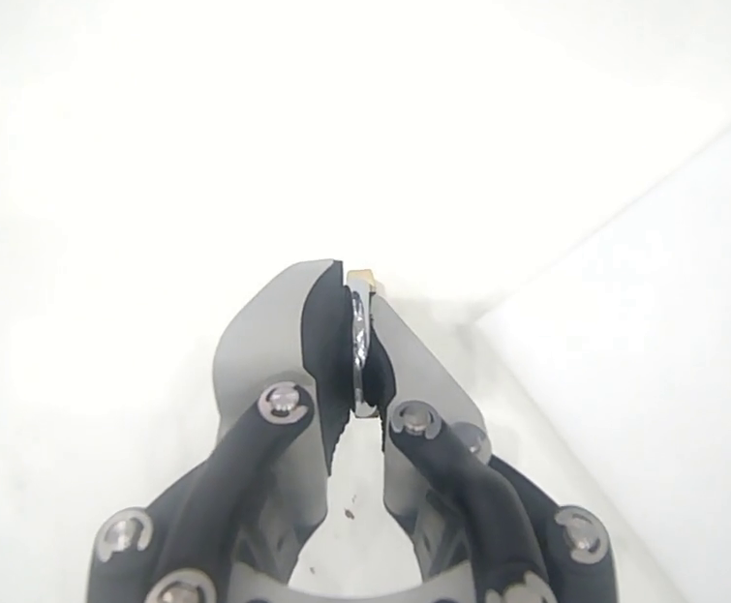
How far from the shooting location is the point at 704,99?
166 millimetres

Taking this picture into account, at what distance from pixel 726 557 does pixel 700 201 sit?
0.127 meters

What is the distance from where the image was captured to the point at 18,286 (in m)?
0.180

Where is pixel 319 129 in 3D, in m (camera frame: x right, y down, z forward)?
(-0.018, -0.065, 0.175)

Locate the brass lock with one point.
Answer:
(364, 279)

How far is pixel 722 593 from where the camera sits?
0.157 meters

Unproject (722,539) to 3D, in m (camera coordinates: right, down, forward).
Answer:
(0.127, 0.085, 0.158)

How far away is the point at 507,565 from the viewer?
68mm

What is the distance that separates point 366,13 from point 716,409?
0.195m

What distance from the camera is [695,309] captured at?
0.162m

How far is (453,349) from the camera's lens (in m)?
0.167

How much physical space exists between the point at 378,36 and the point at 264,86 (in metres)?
0.047

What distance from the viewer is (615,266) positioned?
0.538ft

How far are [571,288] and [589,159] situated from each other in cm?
4.8

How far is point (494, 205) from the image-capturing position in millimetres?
169
